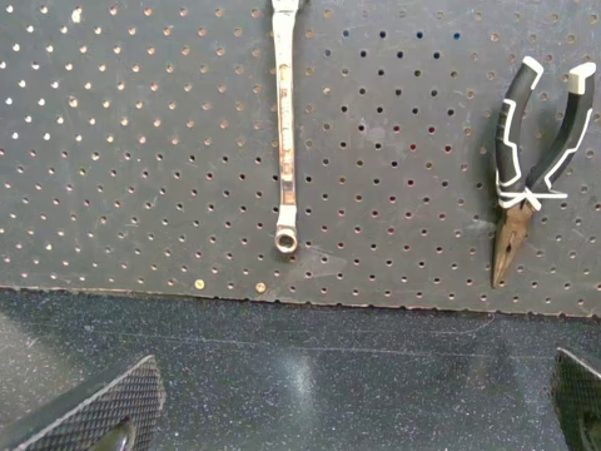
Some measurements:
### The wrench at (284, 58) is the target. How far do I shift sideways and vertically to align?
Slide 5.9 centimeters to the left and 5.3 centimeters up.

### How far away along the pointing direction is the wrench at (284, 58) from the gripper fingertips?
23.3 centimeters ahead.

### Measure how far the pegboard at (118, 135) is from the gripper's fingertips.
Roughly 29.9 centimeters.

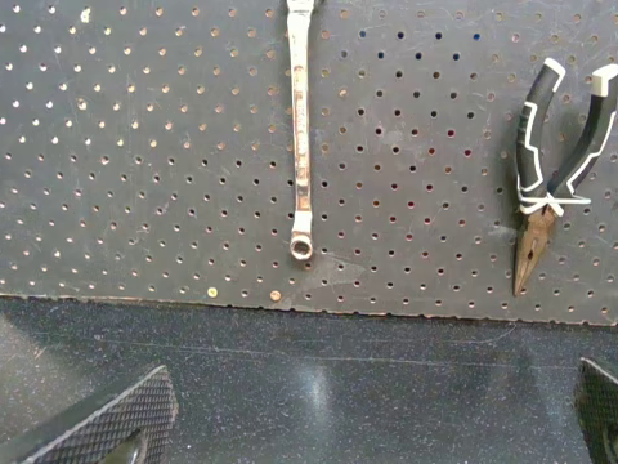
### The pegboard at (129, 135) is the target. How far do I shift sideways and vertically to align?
Slide 19.2 centimeters to the left and 0.0 centimeters up.

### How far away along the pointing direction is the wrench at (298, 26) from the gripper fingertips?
23.7 centimeters ahead.

